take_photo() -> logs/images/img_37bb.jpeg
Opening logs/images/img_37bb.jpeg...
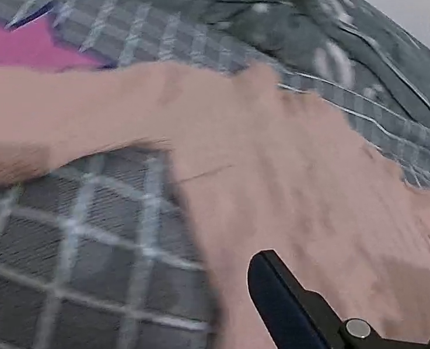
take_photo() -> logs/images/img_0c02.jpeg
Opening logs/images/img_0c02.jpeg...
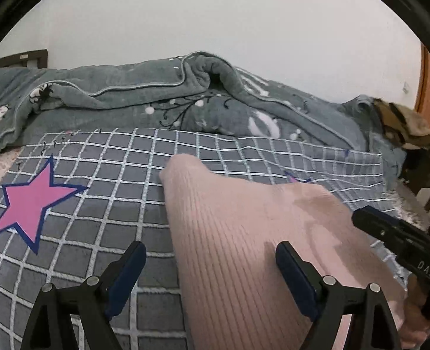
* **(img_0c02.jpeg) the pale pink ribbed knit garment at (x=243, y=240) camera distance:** 12.1 cm
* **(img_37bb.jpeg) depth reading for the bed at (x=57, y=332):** 15.5 cm
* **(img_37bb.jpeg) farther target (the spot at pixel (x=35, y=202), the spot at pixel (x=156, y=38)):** The spot at pixel (x=156, y=38)
